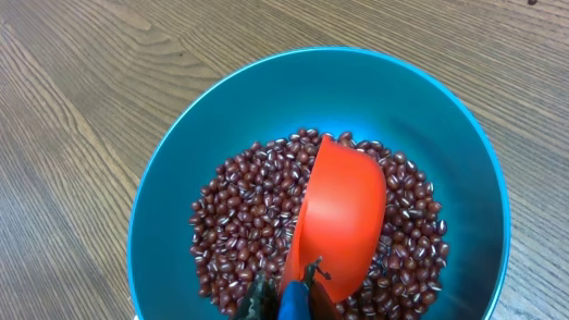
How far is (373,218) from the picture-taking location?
117 mm

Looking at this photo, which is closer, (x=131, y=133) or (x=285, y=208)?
(x=285, y=208)

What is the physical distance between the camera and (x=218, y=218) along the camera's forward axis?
213mm

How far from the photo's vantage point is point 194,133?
0.20 meters

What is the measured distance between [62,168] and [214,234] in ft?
0.77

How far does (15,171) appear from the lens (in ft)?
1.23

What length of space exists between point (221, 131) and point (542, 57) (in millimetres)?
239

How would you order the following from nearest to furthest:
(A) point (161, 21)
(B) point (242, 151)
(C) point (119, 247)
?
(B) point (242, 151) → (C) point (119, 247) → (A) point (161, 21)

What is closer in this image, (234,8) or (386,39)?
(386,39)

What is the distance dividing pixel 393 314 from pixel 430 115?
98 mm

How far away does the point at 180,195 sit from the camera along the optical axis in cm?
20.2

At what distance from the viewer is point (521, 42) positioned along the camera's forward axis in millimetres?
263

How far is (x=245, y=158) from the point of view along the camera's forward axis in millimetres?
225

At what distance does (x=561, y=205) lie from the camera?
8.29 inches

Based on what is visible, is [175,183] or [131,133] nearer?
[175,183]

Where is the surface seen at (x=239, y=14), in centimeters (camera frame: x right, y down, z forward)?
(-4.6, -15.0, 37.1)

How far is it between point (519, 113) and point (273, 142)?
174 millimetres

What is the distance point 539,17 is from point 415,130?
0.586 feet

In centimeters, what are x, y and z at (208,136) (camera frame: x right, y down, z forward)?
(-4.4, -1.3, 20.8)

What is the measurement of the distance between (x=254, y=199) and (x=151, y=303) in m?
0.08

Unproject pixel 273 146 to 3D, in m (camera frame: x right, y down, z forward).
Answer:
(-0.007, -0.009, 0.229)

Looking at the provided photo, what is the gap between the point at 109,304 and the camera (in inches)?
10.92

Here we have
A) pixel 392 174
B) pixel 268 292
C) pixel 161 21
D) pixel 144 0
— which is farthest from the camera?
pixel 144 0
